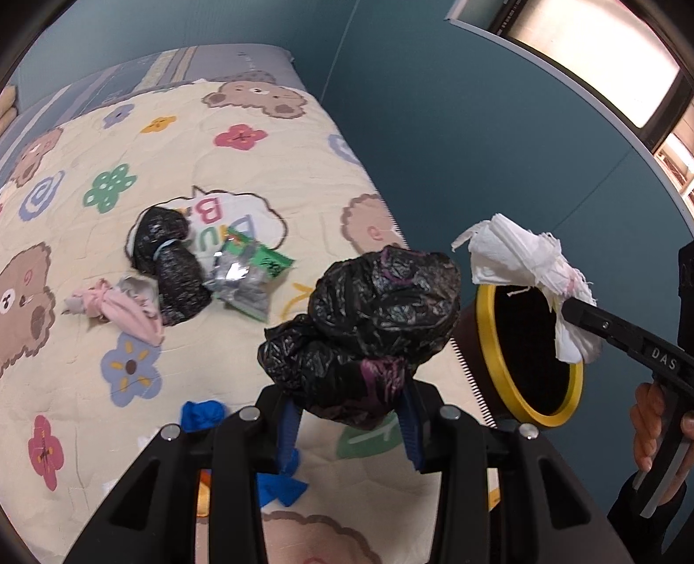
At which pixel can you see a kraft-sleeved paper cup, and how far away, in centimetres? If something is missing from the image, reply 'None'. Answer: None
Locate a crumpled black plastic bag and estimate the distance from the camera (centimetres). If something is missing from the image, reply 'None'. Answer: 370,331, 8.5 centimeters
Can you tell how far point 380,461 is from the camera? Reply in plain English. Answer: Around 19.9 centimeters.
